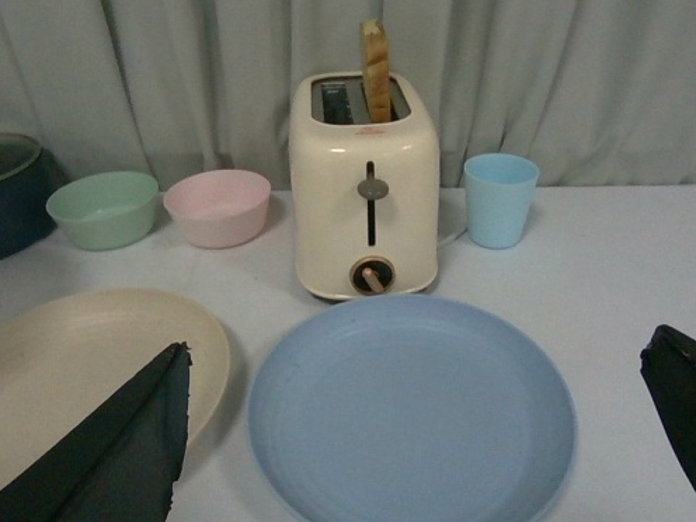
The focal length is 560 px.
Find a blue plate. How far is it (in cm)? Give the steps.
Location: (413, 425)
Edges: (249, 423), (574, 423)
Apparent size = 574 − 249 = 325 px
Physical size ≈ 22.2 cm
Distance = focal length × physical size / apparent size = 560 × 22.2 / 325 = 38.3 cm
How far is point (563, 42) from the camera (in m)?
0.612
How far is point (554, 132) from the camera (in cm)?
68.3
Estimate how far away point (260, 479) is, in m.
0.371
